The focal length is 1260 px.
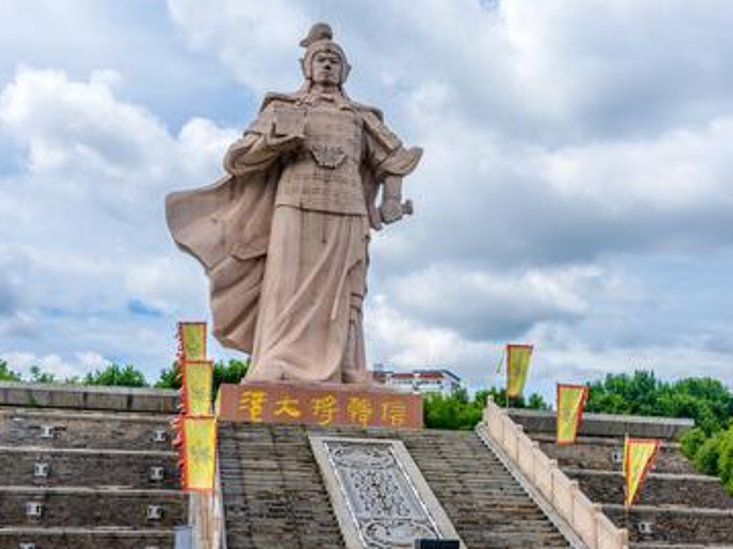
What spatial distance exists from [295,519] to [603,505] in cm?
858

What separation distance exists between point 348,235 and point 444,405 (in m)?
30.1

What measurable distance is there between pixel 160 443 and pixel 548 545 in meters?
10.2

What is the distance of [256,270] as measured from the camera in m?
31.7

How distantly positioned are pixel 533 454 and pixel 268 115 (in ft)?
34.6

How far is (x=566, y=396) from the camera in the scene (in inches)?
1113

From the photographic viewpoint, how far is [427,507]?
78.7 ft

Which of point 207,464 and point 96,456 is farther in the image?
point 96,456

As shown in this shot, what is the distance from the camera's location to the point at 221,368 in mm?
69482

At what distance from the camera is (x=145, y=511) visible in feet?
85.6

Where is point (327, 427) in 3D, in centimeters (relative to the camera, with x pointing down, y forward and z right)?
(345, 2867, -86)

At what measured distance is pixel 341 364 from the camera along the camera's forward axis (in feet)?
101

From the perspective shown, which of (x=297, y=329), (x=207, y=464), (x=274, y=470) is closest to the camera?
(x=207, y=464)

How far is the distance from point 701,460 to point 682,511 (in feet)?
130

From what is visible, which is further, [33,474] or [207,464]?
[33,474]

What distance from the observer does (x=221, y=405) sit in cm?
2873

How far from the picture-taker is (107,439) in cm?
2910

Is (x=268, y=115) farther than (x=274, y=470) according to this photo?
Yes

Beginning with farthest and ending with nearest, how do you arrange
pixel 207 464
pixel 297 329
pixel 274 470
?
pixel 297 329
pixel 274 470
pixel 207 464

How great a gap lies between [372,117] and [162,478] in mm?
10302

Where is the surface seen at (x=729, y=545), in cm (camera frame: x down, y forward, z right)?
(598, 2738, 799)

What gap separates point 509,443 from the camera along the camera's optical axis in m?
27.9

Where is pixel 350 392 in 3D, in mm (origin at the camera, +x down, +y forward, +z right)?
(2747, 29452, -370)
